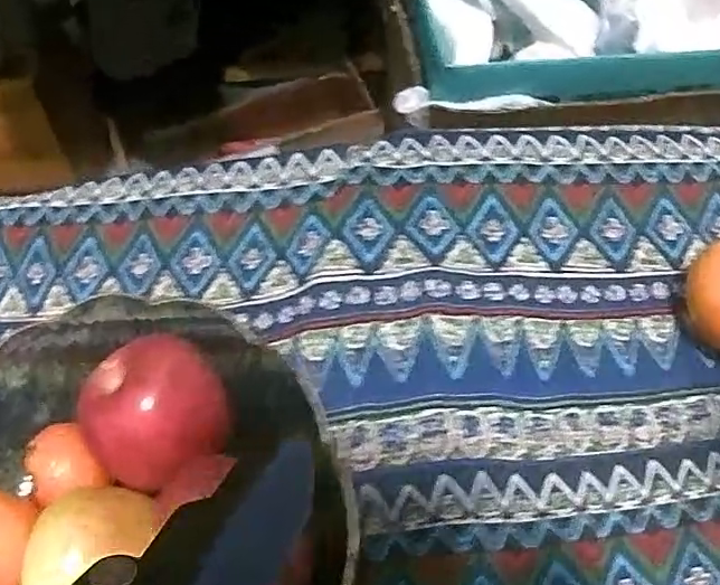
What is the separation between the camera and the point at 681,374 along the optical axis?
0.337 meters

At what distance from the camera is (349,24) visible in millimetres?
793

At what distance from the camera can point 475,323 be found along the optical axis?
34.6 cm

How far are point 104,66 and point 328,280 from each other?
354mm

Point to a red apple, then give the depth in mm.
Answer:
[158,409], 287 mm

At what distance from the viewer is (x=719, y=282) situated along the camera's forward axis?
312mm

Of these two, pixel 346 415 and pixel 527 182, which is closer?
pixel 346 415

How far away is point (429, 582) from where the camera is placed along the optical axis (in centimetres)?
27.4

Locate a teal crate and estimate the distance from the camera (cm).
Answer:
[603, 52], 53.6 cm

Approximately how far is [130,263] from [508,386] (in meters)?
0.232

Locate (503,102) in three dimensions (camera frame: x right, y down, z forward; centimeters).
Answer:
(10.9, -14.9, 51.4)

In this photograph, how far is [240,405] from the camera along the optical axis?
0.318 metres

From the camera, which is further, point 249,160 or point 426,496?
point 249,160

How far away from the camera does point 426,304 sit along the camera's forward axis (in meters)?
0.349

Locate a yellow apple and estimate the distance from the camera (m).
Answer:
(88, 538), 0.258 m

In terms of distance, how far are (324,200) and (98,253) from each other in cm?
14.6

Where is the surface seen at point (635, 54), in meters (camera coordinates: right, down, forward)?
(0.213, -0.191, 0.490)

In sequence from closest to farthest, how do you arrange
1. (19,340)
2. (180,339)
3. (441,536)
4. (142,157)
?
(441,536), (180,339), (19,340), (142,157)

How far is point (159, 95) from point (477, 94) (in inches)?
19.26

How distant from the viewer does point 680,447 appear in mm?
314
